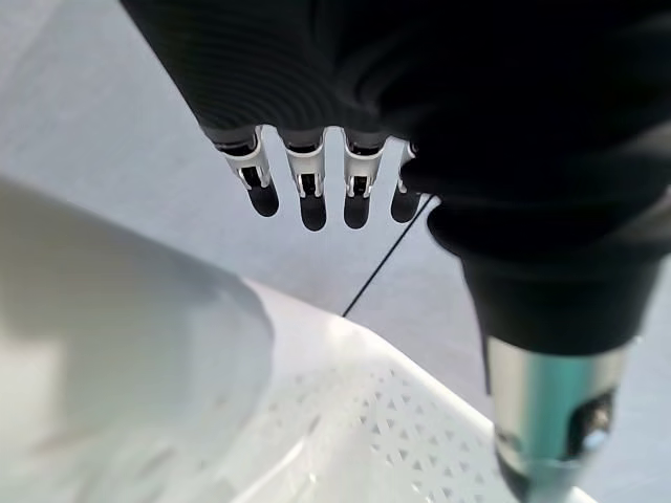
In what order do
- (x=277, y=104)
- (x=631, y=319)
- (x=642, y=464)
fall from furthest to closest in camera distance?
(x=642, y=464), (x=277, y=104), (x=631, y=319)

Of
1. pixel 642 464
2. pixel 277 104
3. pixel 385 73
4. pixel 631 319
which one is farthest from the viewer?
pixel 642 464

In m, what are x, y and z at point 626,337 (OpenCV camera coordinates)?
(0.058, 0.014, 0.067)

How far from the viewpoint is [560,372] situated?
6.9cm

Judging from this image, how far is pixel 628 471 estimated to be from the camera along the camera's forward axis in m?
0.418

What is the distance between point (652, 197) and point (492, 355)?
0.150 feet

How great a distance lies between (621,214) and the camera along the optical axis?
5.3cm

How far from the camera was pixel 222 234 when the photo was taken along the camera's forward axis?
56.0 centimetres

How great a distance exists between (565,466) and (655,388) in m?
0.464

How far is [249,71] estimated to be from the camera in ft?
0.389

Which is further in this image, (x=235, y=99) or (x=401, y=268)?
(x=401, y=268)

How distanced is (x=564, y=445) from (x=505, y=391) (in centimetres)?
1.9

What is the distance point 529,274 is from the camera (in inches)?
2.36

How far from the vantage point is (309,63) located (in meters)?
0.108

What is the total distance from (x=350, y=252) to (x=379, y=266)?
52 mm

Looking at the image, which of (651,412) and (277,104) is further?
(651,412)

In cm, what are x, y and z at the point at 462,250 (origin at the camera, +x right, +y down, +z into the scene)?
(2.4, -0.4, 6.5)

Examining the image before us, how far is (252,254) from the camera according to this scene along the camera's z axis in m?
0.546

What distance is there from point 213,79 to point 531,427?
0.154 metres

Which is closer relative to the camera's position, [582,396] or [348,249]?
[582,396]

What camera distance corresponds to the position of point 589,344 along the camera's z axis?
64mm

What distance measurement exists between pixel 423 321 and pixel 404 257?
10.3 cm

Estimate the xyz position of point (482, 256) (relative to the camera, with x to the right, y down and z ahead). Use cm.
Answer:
(2.7, -0.3, 6.2)
